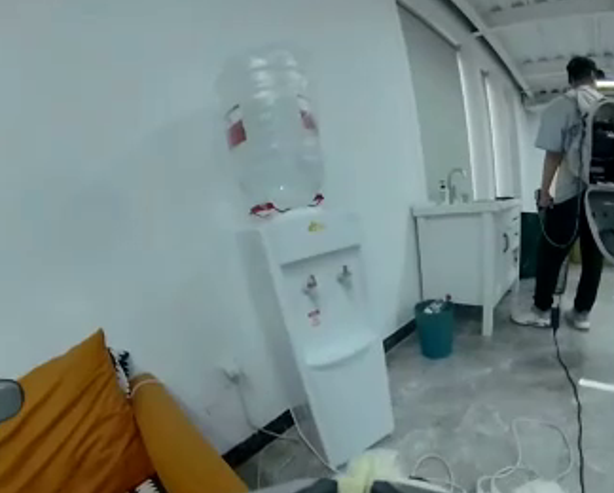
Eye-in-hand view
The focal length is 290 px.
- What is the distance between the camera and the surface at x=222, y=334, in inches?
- around 37.6 inches
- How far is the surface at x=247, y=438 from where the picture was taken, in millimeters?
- around 949 millimeters
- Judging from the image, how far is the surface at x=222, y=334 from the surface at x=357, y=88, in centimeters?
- around 133.4 centimeters
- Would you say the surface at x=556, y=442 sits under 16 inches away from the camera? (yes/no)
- no
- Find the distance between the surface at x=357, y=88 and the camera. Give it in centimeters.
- around 146.6 centimeters
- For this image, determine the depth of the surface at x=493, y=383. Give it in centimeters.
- around 102.5 centimeters
